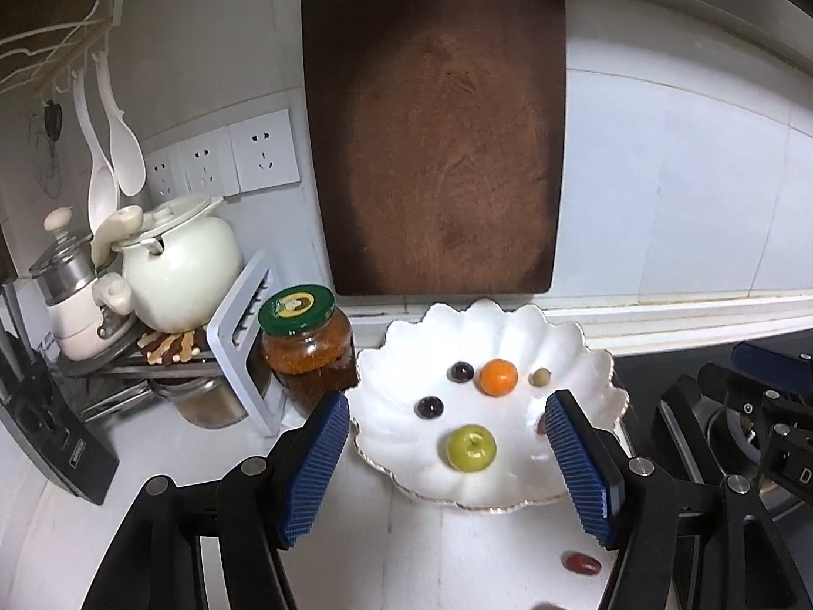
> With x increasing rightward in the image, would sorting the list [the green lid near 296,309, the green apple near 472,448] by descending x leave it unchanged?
no
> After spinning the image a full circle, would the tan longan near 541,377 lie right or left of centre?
right
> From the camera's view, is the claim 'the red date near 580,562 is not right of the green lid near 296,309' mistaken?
yes
